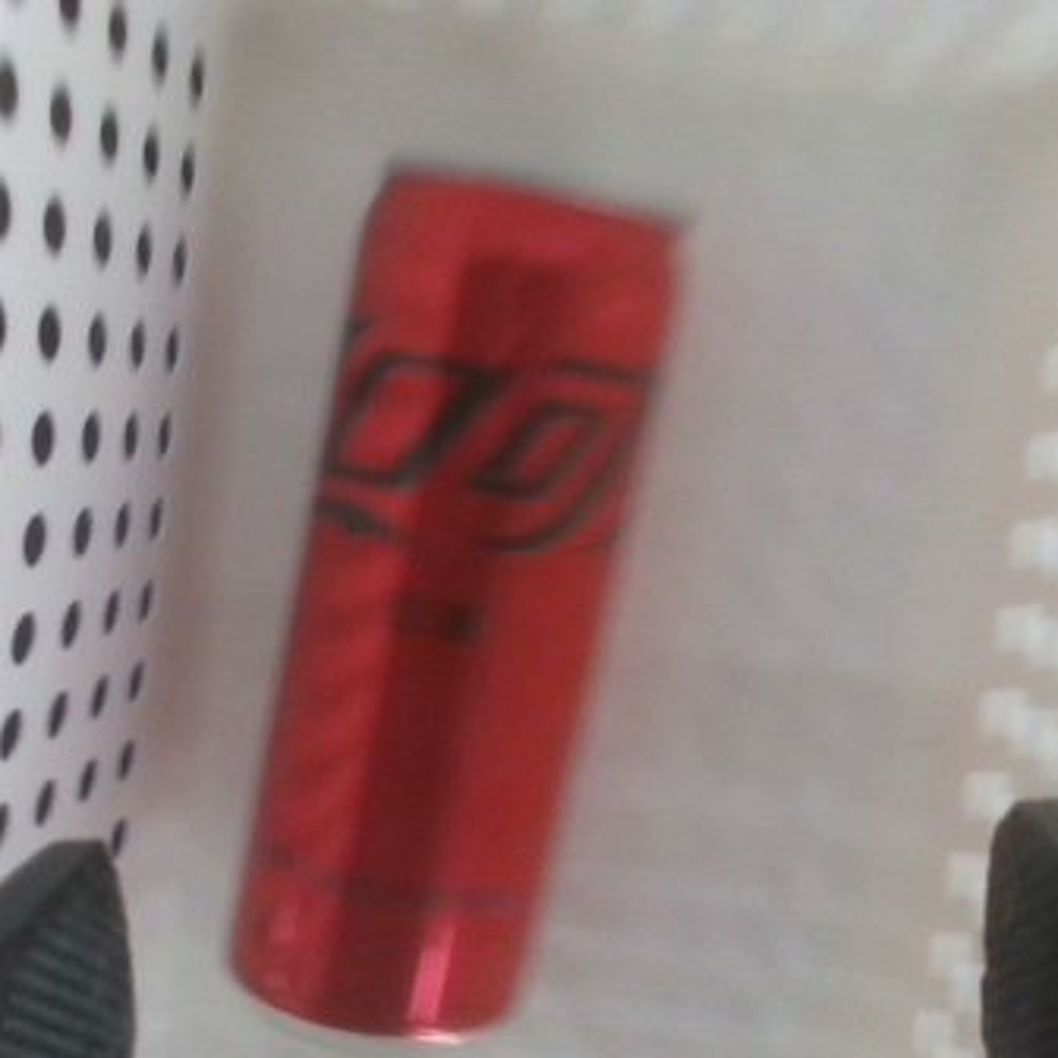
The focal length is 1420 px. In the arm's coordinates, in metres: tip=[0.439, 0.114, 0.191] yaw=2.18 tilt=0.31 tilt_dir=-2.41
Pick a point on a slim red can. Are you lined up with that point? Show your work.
Slim red can: pixel (461, 599)
Going straight down, the gripper lands at: (585, 683)
Error right in the picture ≈ -0.018 m
Error up in the picture ≈ 0.021 m
Picture right, in the arm's axes = (cos(yaw), sin(yaw)) = (cos(2.18), sin(2.18)) = (-0.572, 0.820)
Picture up, in the arm's axes = (-sin(yaw), cos(yaw)) = (-0.820, -0.572)
Move = error right · picture right + error up · picture up = -0.018 · (-0.572, 0.820) + 0.021 · (-0.820, -0.572) = (-0.007, -0.027) m
Goal = tip + move = (0.439, 0.114) + (-0.007, -0.027) = (0.432, 0.087) m
Length of the move = √((-0.007)² + (-0.027)²) = 0.028 m
Lined up (within 0.02 m)? 0.028 ≥ 0.02, so no
